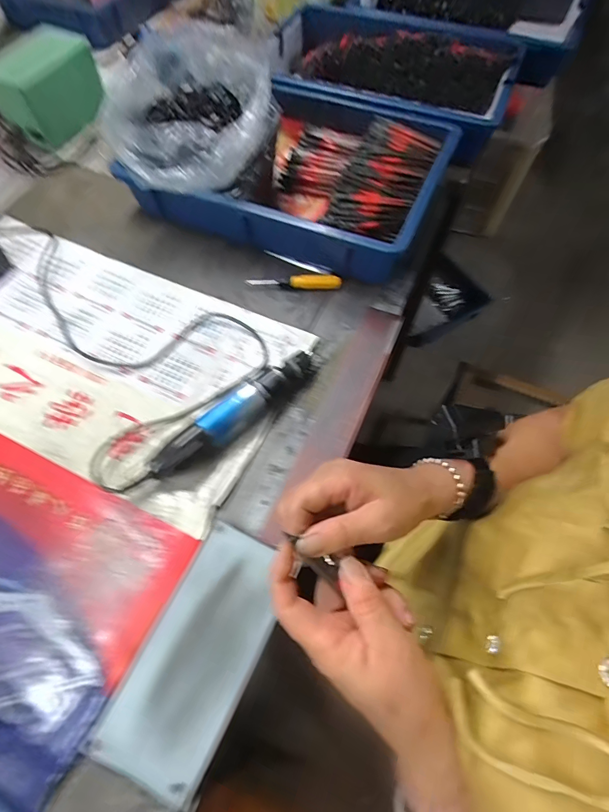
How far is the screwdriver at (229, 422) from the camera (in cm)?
43.4
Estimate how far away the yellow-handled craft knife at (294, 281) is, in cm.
53.0
